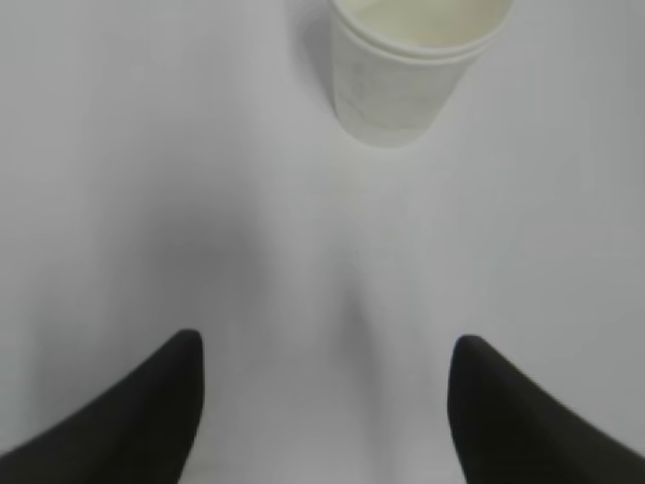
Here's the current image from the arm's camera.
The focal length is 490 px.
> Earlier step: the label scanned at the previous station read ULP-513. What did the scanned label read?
ULP-513
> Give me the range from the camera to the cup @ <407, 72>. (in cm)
about 17.5 cm
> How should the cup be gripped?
Gently, without crushing its sides
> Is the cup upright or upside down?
The cup is upright.
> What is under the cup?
A smooth, pale grey surface
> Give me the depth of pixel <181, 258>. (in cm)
about 22.3 cm
